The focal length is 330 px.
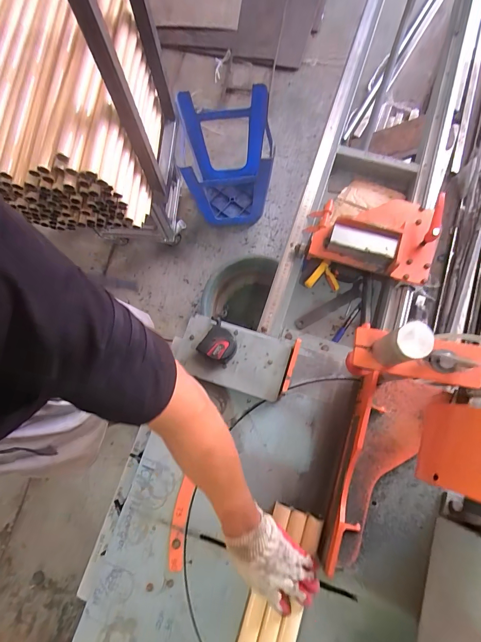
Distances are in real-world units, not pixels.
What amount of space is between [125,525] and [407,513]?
0.48m

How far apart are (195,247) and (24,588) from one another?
1.39 meters

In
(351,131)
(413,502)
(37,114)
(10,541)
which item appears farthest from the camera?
(351,131)

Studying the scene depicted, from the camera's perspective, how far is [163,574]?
55.7 centimetres

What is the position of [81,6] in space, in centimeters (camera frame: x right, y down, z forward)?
(-28.1, -55.4, 58.9)

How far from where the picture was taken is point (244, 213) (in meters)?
1.47

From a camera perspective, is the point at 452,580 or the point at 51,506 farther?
the point at 51,506

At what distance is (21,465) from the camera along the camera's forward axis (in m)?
0.63

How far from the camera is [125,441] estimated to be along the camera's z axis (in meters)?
1.25

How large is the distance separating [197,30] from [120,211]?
1251mm

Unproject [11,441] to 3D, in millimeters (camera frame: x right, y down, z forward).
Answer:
(-384, 203, 561)

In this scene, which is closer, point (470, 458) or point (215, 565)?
point (470, 458)

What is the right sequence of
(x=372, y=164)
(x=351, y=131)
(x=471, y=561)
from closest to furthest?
1. (x=471, y=561)
2. (x=372, y=164)
3. (x=351, y=131)

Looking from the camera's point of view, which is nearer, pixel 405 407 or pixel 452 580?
pixel 452 580

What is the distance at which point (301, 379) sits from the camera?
2.074 ft

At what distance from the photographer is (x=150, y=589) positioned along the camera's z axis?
0.55 metres

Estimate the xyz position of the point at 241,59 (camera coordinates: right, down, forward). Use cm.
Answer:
(0.6, -121.6, 155.3)

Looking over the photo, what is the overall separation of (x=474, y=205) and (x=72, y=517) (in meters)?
2.00

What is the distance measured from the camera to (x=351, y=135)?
5.287 feet

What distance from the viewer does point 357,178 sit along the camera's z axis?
0.85m

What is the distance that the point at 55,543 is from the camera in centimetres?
118.7

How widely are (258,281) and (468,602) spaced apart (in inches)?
45.26

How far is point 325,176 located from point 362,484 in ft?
2.18
